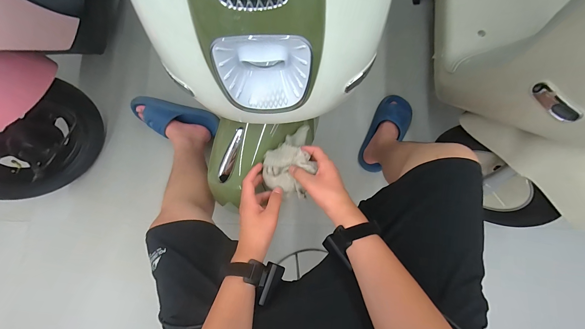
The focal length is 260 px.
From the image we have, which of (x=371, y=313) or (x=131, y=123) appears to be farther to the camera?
(x=131, y=123)

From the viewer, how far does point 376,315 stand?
351 mm

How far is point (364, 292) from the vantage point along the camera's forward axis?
376 millimetres

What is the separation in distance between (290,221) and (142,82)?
81.9cm

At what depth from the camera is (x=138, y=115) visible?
918mm

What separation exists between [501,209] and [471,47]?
484 mm

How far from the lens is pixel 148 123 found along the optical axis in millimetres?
900

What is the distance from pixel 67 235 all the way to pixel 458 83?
1.448 metres

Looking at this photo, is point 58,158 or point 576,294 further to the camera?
point 576,294

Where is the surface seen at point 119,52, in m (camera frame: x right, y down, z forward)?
(-0.734, -0.477, 1.092)

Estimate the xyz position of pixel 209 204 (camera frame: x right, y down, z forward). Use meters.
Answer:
(-0.226, 0.109, 0.703)

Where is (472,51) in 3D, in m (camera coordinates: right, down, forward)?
(0.494, -0.311, 0.708)

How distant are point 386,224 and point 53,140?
40.62 inches

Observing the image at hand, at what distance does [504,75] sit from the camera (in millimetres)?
528

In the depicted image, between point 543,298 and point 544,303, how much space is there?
2.1 centimetres

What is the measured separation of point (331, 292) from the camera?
43.7 centimetres

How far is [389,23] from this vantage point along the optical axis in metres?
1.263

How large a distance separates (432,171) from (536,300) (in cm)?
134.6

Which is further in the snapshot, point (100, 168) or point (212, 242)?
point (100, 168)

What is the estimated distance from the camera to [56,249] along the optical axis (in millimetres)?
999

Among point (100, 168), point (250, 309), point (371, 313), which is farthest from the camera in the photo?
point (100, 168)

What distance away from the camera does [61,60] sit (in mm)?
1047

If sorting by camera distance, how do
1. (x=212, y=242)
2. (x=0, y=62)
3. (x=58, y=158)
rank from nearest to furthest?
(x=212, y=242) < (x=0, y=62) < (x=58, y=158)
